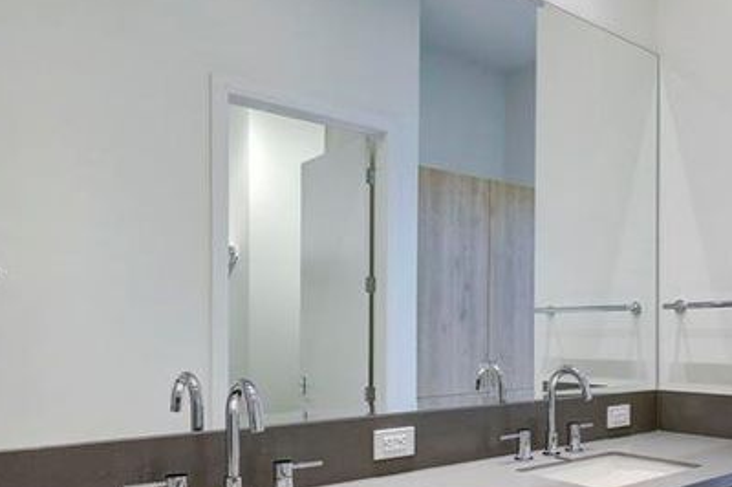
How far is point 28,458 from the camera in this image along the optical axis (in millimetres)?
1338

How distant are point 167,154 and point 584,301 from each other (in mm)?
1341

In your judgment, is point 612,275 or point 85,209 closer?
point 85,209

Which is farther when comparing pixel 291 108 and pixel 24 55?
pixel 291 108

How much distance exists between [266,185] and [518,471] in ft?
2.97

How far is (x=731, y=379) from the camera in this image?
206 cm

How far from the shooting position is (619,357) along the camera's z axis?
2.30 m

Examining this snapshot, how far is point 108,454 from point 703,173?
6.11ft

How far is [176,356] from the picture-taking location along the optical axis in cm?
153

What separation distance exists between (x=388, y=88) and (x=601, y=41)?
86 centimetres

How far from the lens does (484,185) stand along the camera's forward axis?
2120mm

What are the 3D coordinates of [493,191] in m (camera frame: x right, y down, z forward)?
(0.38, -0.15, 2.14)

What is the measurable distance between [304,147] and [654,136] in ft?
4.29

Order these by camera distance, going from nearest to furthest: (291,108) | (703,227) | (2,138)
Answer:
(2,138) → (291,108) → (703,227)

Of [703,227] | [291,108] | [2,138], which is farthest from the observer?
[703,227]

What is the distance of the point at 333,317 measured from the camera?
176cm

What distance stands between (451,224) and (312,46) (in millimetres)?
569

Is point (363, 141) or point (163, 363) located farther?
point (363, 141)

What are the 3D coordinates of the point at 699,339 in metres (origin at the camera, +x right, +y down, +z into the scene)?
(1.10, 0.30, 2.18)

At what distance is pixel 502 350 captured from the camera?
2058mm

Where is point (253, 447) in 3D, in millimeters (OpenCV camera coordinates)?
(-222, 424, 1522)

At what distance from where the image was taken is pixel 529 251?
220 centimetres

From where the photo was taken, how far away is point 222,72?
1.67m
